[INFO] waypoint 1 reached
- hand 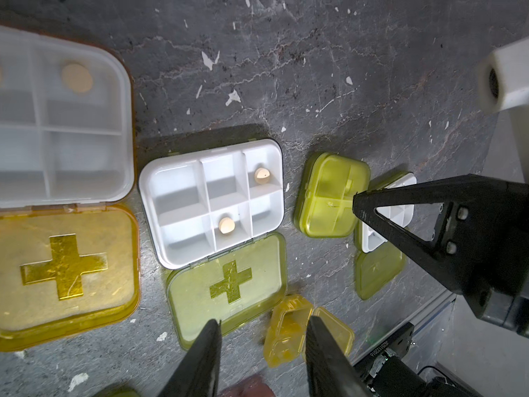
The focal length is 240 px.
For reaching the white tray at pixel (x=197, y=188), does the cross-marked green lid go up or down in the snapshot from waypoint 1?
up

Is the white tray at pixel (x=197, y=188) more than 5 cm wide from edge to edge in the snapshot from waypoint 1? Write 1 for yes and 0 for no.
1

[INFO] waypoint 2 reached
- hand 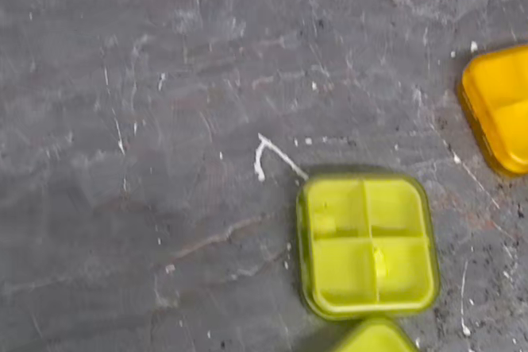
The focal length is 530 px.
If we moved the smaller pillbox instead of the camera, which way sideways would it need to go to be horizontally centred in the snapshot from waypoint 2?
left

